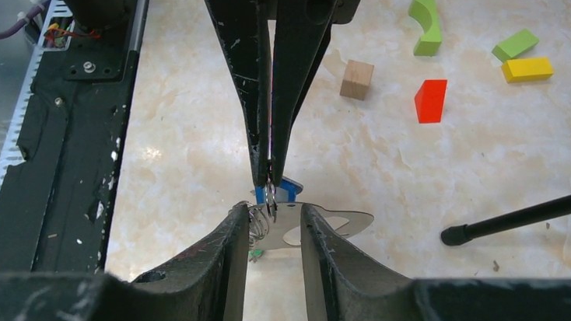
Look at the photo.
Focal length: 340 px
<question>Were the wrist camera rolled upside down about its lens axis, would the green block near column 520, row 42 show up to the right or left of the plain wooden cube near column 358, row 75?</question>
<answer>Left.</answer>
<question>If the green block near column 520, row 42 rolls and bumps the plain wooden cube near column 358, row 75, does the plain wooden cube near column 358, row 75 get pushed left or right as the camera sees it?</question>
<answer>Left.</answer>
